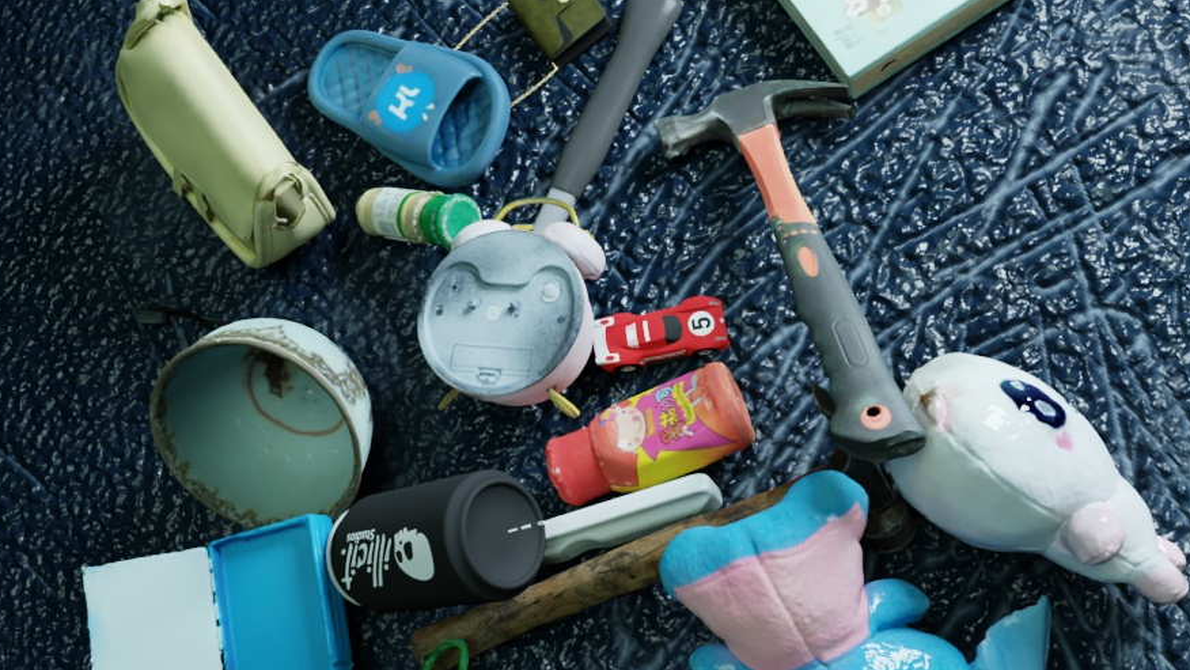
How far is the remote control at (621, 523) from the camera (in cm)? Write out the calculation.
Edge pixels: (546, 544), (720, 490)
Physical size across the line of sight ≈ 11.8 cm
Size in the image = √((720 - 546)² + (544 - 490)²) = 182 px
Focal length ≈ 1250 px
Depth = focal length · physical size / size in the image = 1250 · 11.8 / 182 = 81.0 cm
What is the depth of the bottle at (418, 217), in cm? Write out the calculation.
Edge pixels: (355, 207), (480, 219)
Physical size across the line of sight ≈ 9.4 cm
Size in the image = √((480 - 355)² + (219 - 207)²) = 126 px
Depth = focal length · physical size / size in the image = 1250 · 9.4 / 126 = 93.3 cm
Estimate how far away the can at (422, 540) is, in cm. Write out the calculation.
Edge pixels: (327, 567), (543, 525)
Physical size across the line of sight ≈ 14.2 cm
Size in the image = √((543 - 327)² + (567 - 525)²) = 220 px
Depth = focal length · physical size / size in the image = 1250 · 14.2 / 220 = 80.7 cm
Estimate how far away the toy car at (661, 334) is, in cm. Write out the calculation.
Edge pixels: (593, 346), (725, 319)
Physical size across the line of sight ≈ 9.2 cm
Size in the image = √((725 - 593)² + (346 - 319)²) = 135 px
Depth = focal length · physical size / size in the image = 1250 · 9.2 / 135 = 85.2 cm
